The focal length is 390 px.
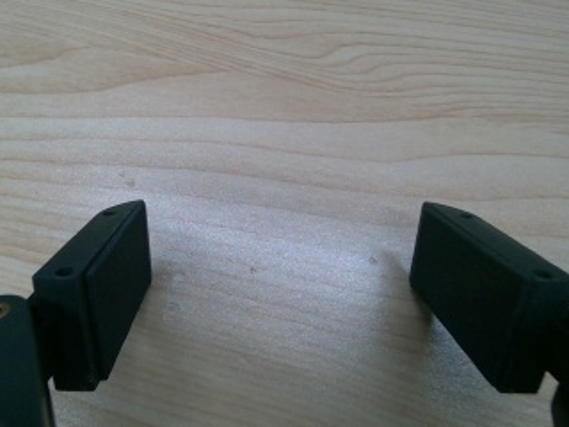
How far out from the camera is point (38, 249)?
0.333 ft

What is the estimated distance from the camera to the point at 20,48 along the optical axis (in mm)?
137

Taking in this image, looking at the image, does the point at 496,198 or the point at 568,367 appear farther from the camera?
the point at 496,198

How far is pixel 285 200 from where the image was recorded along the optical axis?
115 millimetres

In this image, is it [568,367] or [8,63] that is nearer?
[568,367]

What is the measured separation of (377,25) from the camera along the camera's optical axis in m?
0.157

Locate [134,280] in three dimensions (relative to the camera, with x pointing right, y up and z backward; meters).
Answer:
(-0.032, -0.014, -0.079)

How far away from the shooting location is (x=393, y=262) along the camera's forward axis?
10.9 centimetres

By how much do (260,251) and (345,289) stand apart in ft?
0.082

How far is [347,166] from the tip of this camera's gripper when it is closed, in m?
0.031

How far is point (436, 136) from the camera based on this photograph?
0.132 m

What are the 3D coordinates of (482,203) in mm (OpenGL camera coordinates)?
(59, 3, -121)

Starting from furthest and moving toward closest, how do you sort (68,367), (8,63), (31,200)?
(8,63)
(31,200)
(68,367)

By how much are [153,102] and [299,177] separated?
0.057m

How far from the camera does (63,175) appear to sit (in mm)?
113

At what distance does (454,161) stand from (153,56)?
0.111m

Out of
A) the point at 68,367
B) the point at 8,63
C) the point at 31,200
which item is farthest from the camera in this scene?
the point at 8,63

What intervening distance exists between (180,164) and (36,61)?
7.4 centimetres

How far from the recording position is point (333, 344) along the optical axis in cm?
9.7

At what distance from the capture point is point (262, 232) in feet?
0.360

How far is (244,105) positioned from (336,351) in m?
0.083

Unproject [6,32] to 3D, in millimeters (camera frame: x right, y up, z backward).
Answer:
(-109, 71, -141)

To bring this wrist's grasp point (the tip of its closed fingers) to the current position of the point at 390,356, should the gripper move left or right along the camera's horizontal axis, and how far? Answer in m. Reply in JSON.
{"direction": "right", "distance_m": 0.027}

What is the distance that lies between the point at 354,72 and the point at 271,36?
0.116ft

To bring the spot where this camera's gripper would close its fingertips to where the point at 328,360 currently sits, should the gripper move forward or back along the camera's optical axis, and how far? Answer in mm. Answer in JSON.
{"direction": "back", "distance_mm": 17}

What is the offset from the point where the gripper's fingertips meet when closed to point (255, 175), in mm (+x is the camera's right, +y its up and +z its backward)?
(-8, 18, -6)

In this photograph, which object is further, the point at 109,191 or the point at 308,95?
the point at 308,95
